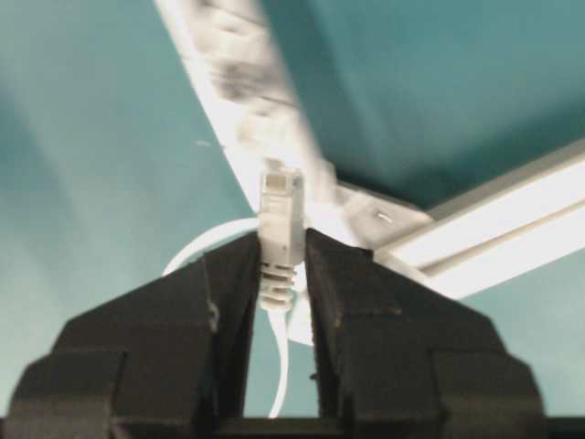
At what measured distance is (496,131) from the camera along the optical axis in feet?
0.808

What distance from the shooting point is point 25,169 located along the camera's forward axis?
255mm

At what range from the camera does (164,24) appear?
0.243 meters

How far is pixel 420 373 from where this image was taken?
75 millimetres

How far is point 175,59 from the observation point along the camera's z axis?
0.806 feet

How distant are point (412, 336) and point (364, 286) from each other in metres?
0.020

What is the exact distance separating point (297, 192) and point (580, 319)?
17.1 cm

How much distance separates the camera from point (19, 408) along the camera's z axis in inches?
2.68

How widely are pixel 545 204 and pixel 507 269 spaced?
1.13 inches

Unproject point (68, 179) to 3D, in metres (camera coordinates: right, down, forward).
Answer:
(-0.095, -0.021, 0.255)

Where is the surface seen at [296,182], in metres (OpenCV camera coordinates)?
(0.002, -0.012, 0.157)

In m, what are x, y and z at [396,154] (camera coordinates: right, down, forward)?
(0.045, -0.031, 0.248)

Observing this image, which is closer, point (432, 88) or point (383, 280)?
point (383, 280)

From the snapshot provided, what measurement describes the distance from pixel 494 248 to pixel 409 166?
48 mm

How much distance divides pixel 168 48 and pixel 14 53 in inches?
2.54

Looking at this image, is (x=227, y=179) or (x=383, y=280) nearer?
(x=383, y=280)

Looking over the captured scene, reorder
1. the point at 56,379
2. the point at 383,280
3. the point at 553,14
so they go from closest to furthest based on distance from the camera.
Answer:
1. the point at 56,379
2. the point at 383,280
3. the point at 553,14

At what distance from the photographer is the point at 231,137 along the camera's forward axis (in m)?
0.217

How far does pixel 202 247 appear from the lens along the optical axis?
0.259 metres

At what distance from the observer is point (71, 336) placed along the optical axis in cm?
8.1

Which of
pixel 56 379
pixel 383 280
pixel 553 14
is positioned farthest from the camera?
pixel 553 14

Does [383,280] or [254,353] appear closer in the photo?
[383,280]

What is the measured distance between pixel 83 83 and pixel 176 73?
0.039m
